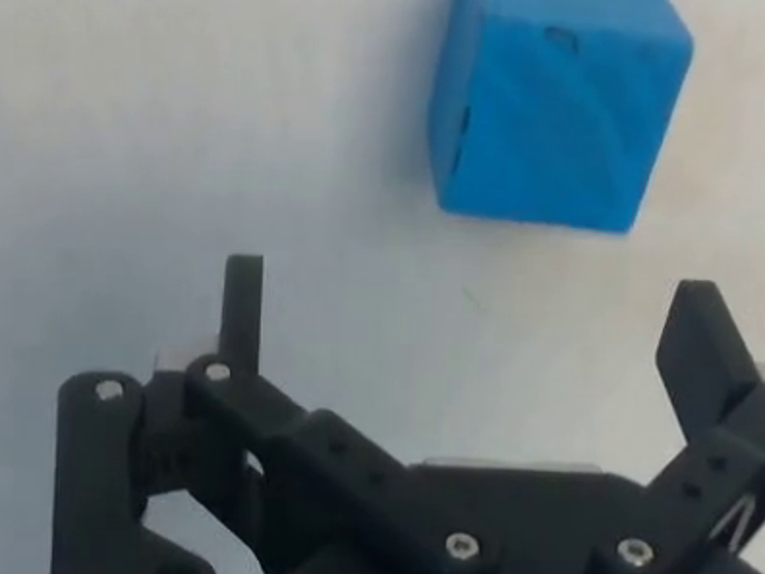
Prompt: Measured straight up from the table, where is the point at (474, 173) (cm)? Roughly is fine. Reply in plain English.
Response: Measured up from the table, the point at (474, 173) is at 5cm.

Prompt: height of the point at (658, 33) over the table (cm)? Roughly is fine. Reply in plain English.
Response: The point at (658, 33) is 5cm above the table.

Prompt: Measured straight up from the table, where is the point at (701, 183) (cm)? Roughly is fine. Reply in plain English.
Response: Relative to the table, the height of the point at (701, 183) is 0cm.

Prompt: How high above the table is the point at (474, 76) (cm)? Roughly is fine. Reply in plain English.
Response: The point at (474, 76) is 5cm above the table.

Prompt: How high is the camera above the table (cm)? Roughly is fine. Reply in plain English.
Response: The lens's height over the table is 32cm.

